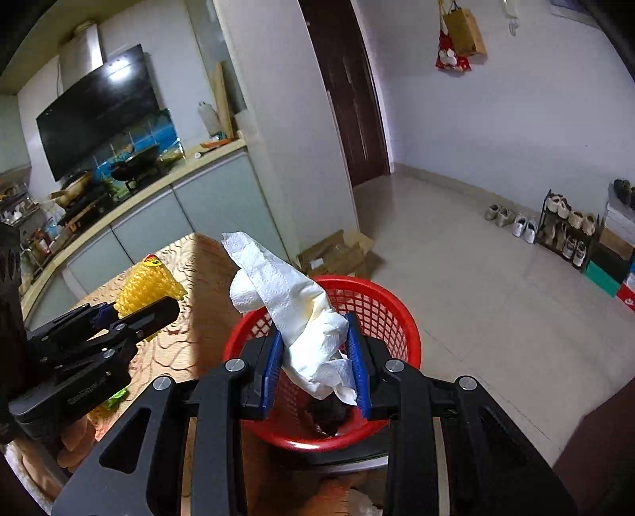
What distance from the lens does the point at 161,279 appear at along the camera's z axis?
141 millimetres

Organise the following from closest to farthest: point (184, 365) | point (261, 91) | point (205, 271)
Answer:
point (184, 365) < point (205, 271) < point (261, 91)

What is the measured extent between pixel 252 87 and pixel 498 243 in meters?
1.45

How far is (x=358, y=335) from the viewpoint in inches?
4.01

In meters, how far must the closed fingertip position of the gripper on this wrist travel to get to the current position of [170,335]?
0.26

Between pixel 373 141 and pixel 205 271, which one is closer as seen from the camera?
pixel 205 271

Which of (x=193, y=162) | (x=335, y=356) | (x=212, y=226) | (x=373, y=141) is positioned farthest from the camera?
(x=373, y=141)

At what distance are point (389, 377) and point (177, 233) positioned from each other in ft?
3.84

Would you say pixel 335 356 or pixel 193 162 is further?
pixel 193 162

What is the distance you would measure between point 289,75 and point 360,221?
3.662 feet

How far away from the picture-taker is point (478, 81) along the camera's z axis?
0.97 m

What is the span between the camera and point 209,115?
1.21 metres

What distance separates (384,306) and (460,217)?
58.49 inches

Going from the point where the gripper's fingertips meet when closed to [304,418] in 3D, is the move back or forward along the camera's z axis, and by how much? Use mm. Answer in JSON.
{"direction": "forward", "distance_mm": 165}

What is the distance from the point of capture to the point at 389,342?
11.05 inches

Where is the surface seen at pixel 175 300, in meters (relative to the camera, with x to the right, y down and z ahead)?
(-0.095, 0.027, 0.145)

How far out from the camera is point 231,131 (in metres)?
0.96

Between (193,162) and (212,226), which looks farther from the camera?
(212,226)

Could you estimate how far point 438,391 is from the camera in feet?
0.22

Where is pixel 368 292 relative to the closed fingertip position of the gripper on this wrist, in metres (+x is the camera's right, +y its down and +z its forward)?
(0.061, 0.001, 0.151)

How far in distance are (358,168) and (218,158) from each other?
4.664 feet

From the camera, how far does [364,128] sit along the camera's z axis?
1887 mm

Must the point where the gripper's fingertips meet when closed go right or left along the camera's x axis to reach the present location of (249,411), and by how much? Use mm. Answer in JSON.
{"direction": "left", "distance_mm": 22}

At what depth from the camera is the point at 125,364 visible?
85 millimetres

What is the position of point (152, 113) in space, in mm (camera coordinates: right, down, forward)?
(-969, -872, 1008)

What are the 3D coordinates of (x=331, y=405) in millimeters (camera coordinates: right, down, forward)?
(22, 195, 289)

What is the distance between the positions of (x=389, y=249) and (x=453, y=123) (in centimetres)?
111.3
